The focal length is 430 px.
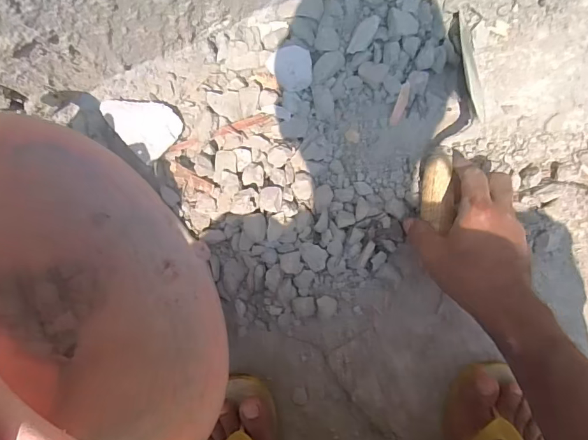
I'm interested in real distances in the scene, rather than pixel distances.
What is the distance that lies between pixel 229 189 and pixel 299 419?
0.257m

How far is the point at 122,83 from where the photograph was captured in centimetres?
42.6

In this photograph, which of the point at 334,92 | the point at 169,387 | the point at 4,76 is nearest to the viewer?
the point at 4,76

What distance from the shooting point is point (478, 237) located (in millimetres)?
353

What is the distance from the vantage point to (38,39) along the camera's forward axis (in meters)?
0.306

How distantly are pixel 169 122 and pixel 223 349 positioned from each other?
0.748 feet

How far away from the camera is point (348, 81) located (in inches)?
16.75

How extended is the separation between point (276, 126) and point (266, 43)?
8.0cm

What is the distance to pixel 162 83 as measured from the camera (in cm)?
42.9

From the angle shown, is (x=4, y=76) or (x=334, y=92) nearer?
(x=4, y=76)

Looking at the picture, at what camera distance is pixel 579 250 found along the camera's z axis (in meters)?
0.446

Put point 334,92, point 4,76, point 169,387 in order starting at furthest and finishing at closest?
point 334,92 > point 169,387 > point 4,76

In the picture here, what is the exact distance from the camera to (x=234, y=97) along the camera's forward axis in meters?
0.419

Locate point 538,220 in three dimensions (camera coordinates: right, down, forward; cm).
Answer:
(24.5, 0.1, 44.0)

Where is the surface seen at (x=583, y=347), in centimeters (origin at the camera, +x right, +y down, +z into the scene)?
(29.8, 13.2, 45.4)

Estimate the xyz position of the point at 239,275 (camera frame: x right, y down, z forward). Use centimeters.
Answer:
(-5.7, 5.8, 44.8)

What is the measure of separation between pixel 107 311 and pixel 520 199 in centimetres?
43.9

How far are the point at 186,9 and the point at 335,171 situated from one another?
0.660 ft

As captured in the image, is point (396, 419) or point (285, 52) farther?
point (396, 419)

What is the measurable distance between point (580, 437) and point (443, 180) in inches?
8.79

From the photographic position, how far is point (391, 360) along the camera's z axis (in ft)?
1.513

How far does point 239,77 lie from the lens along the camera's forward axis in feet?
1.410

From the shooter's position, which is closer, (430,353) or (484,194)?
(484,194)
